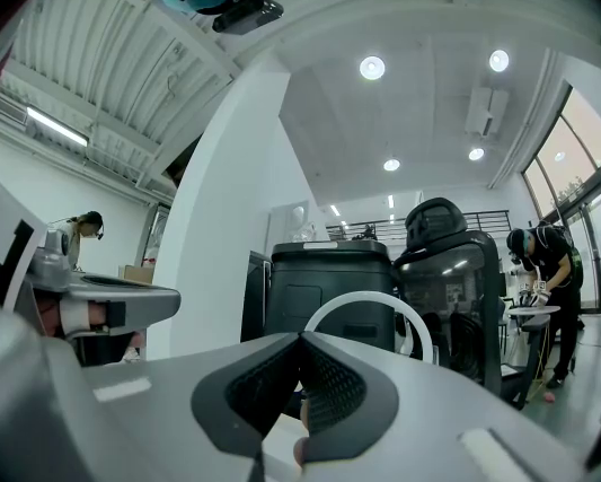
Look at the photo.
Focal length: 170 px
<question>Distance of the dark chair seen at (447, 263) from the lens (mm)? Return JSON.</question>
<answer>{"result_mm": 484}</answer>
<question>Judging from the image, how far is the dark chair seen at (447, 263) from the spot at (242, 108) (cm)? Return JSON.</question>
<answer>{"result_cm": 98.5}</answer>
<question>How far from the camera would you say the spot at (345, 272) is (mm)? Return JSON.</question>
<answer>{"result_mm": 622}</answer>
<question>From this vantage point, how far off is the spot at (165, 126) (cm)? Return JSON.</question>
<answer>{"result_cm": 165.1}</answer>
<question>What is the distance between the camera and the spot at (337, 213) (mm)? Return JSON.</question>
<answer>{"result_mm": 6669}</answer>
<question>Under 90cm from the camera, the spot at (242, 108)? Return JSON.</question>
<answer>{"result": true}</answer>
